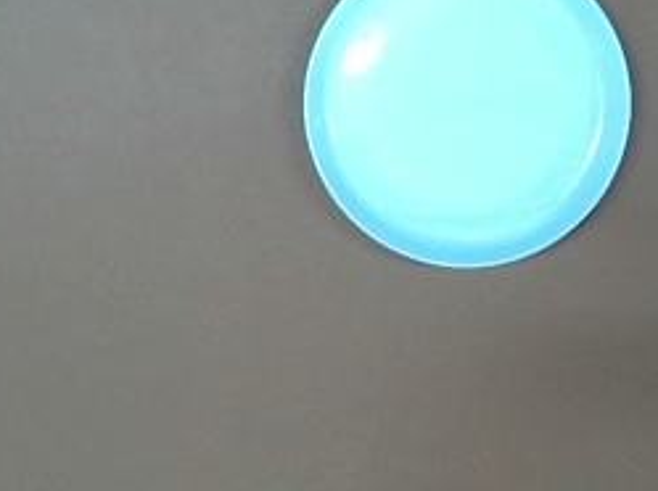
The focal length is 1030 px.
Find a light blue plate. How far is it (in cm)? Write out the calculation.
Pixel: (469, 80)
Edge pixels: (321, 176), (612, 31)
Size in pixels = sqrt((612 - 321)**2 + (176 - 31)**2) = 325 px
Real size ~ 18.5 cm
Depth = focal length * real size / size in pixels = 1030 * 18.5 / 325 = 58.6 cm
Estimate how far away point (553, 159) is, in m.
0.59
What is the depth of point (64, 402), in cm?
62.3
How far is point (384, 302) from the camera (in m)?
0.61
